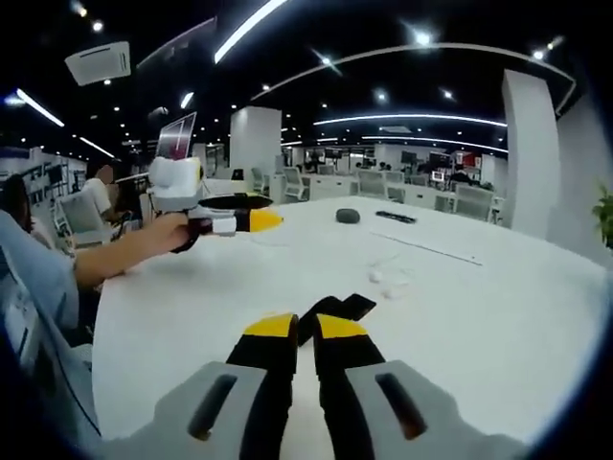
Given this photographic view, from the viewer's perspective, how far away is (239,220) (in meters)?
0.250

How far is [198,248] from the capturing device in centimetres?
37.5

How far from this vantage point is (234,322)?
0.625 ft

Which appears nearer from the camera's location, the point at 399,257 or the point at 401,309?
the point at 401,309

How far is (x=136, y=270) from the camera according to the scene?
0.849ft

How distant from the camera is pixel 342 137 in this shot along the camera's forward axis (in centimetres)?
510.0

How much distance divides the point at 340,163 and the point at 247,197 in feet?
16.603

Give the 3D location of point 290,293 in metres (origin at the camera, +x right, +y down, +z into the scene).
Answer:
(-0.019, 0.083, 0.250)

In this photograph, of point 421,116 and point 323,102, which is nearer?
point 421,116

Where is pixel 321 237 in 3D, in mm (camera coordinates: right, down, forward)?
(36, 19, 464)

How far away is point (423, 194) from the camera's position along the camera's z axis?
6.684 feet

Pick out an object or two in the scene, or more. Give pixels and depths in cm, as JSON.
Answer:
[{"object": "earphones", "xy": [388, 273], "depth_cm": 30.0}, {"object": "strap", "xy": [337, 309], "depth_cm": 21.2}]

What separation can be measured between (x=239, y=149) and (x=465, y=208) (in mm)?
4441

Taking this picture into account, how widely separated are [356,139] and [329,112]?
1.026 m

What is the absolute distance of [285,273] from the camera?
0.301m

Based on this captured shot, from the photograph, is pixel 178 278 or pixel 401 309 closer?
pixel 401 309

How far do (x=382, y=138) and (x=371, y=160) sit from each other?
0.712 metres

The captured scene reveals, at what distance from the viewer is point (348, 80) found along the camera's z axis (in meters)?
3.038
